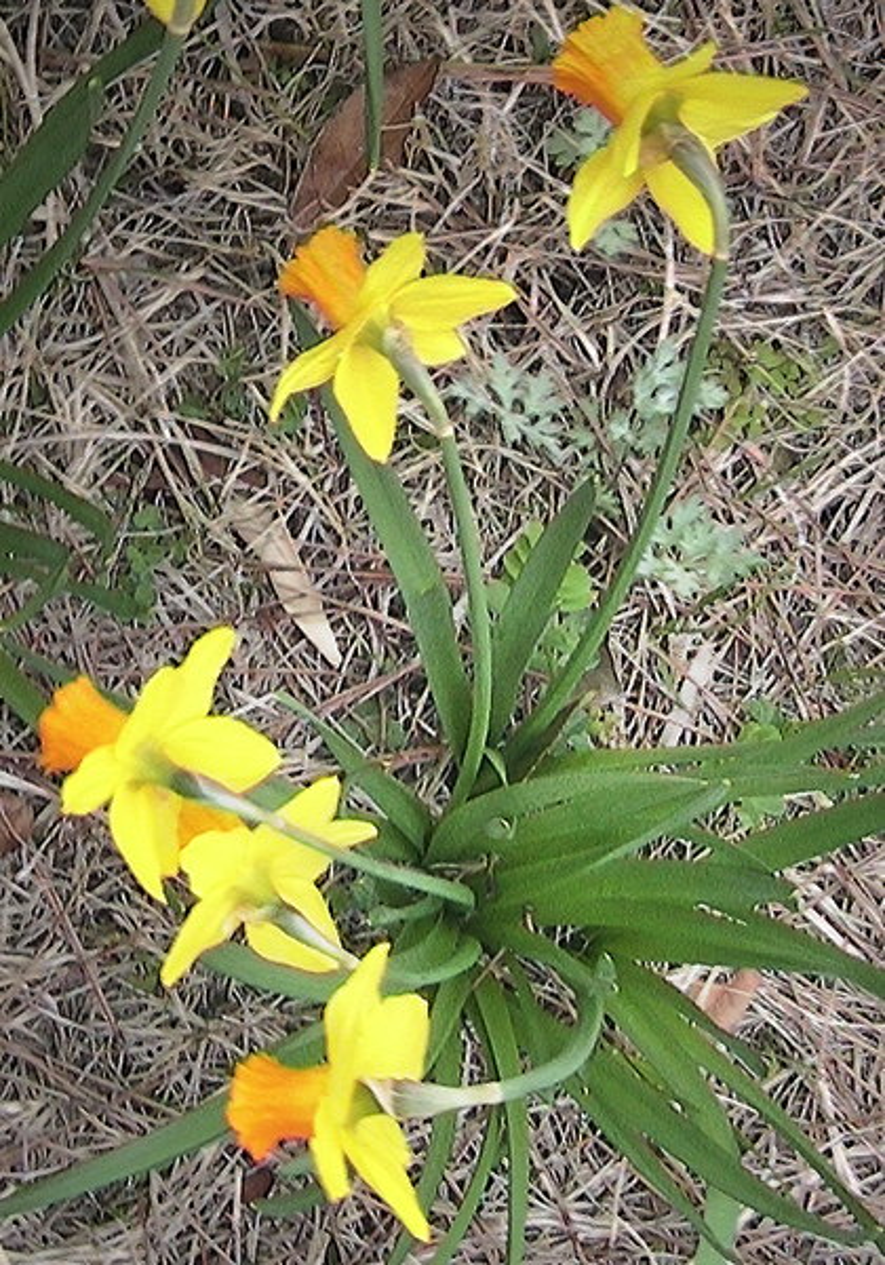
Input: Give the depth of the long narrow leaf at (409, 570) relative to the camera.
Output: approx. 0.666 metres
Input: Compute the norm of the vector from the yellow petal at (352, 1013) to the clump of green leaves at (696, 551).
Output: approx. 0.287 metres
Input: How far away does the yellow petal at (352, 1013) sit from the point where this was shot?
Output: approx. 0.523 metres
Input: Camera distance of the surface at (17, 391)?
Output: approx. 0.731 metres
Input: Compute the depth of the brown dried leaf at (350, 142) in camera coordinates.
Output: approx. 0.737 metres
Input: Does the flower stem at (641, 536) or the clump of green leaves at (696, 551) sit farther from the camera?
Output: the clump of green leaves
